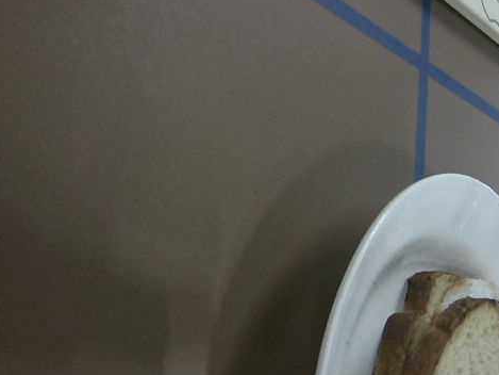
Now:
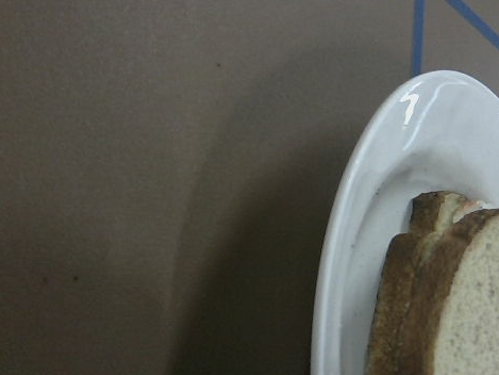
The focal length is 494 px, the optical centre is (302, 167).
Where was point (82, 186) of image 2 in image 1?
[154, 313]
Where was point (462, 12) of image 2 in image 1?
[461, 95]
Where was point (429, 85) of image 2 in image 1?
[430, 193]
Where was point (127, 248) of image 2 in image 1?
[187, 357]
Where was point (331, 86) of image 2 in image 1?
[346, 189]
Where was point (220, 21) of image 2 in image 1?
[256, 154]
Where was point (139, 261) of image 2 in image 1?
[197, 366]
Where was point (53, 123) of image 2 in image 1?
[133, 266]
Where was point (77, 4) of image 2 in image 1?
[149, 167]
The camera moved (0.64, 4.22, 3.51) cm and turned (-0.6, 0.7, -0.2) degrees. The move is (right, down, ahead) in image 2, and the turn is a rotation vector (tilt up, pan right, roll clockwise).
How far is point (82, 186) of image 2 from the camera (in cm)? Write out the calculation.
Match in image 1: (154, 313)
Lens distortion: small
With the camera's turn undone = (154, 313) rotated by (0.6, -0.7, 0.2) degrees = (147, 307)
Parallax in y = 307 − 186 = 121 px
Pixels from centre = 307 − 167 = 140 px
Depth = (focal length × move down − pixels from centre × move ahead) / parallax = (494 × 4.22 − 140 × 3.51) / 121 = (2084.68 − 491.4) / 121 = 1593.28 / 121 = 13.2 cm
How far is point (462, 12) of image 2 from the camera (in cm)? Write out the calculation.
Match in image 1: (461, 95)
Lens distortion: small
With the camera's turn undone = (461, 95) rotated by (0.6, -0.7, 0.2) degrees = (455, 91)
Parallax in y = 91 − 12 = 79 px
Pixels from centre = 91 − 167 = -76 px
Depth = (focal length × move down − pixels from centre × move ahead) / parallax = (494 × 4.22 − (-76) × 3.51) / 79 = (2084.68 − (-266.76)) / 79 = 2351.44 / 79 = 29.8 cm
